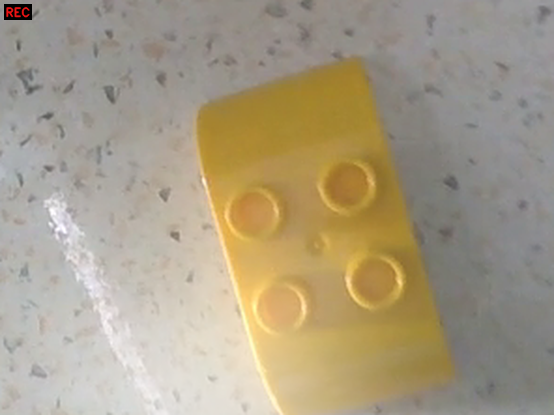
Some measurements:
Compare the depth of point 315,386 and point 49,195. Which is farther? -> point 49,195
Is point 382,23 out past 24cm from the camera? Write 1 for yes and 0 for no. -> 0
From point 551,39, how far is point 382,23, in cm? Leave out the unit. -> 3.1
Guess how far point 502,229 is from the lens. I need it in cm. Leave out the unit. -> 13.5
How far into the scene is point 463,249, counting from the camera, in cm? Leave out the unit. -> 13.7
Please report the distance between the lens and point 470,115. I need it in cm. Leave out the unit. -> 13.6
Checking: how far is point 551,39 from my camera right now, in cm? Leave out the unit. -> 13.3
